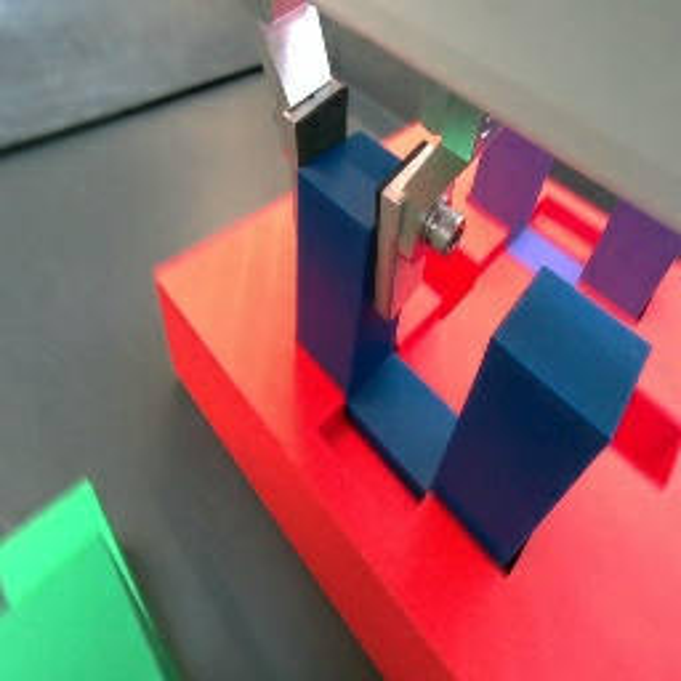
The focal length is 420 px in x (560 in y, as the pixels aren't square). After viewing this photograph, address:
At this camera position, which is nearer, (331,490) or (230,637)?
(331,490)

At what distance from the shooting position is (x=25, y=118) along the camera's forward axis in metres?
0.321

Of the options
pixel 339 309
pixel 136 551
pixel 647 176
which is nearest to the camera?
pixel 647 176

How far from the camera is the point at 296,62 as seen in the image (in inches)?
4.83

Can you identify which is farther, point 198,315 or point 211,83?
point 211,83

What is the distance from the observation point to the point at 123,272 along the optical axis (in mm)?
265

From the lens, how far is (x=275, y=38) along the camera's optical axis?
11.7 cm

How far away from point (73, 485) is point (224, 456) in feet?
0.225

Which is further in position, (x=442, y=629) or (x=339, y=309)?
(x=339, y=309)

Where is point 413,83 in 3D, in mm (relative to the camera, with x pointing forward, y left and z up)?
(401, -78, 187)

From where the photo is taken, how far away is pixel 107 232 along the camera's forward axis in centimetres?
28.3

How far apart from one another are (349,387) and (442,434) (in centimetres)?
4.0

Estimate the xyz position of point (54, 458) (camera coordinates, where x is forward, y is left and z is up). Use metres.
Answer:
(0.195, 0.132, -0.042)

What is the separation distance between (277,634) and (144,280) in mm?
181

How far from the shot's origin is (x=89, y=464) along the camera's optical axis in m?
0.196

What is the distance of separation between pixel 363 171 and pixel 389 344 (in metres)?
0.063

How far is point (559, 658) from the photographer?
121 mm

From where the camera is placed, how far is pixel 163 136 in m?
0.355

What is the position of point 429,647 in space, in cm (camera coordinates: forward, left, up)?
(12.2, -2.9, -6.8)

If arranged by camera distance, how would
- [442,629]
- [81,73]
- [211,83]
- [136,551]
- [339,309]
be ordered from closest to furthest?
[442,629] < [339,309] < [136,551] < [81,73] < [211,83]

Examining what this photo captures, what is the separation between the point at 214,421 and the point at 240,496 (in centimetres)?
3.1

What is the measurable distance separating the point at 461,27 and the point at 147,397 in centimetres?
20.0

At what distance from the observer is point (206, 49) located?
0.406m
